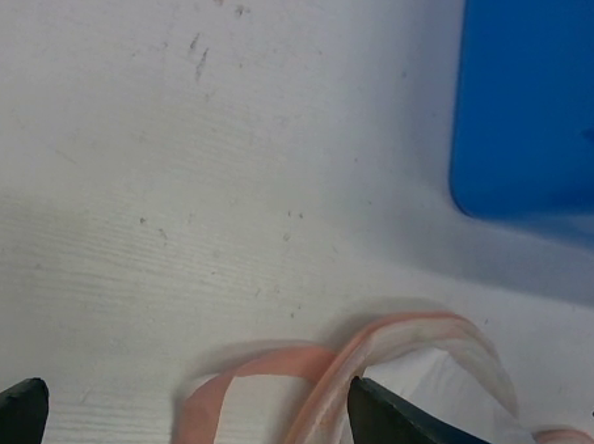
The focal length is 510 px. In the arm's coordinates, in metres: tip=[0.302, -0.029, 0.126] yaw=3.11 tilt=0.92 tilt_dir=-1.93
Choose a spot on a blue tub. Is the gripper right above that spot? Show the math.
Blue tub: pixel (546, 143)
Going straight down, the gripper lands at: (121, 347)
Gap right in the picture ≈ 0.210 m
Gap up in the picture ≈ 0.109 m
Picture right, in the arm's axes = (cos(yaw), sin(yaw)) = (cos(3.11), sin(3.11)) = (-1.000, 0.032)
Picture up, in the arm's axes = (-sin(yaw), cos(yaw)) = (-0.032, -1.000)
Move = gap right · picture right + gap up · picture up = 0.210 · (-1.000, 0.032) + 0.109 · (-0.032, -1.000) = (-0.213, -0.102) m
New position = tip + move = (0.302, -0.029) + (-0.213, -0.102) = (0.089, -0.131) m
Distance to move = √((-0.213)² + (-0.102)²) = 0.236 m
Lined up (within 0.02 m)? 0.236 ≥ 0.02, so no
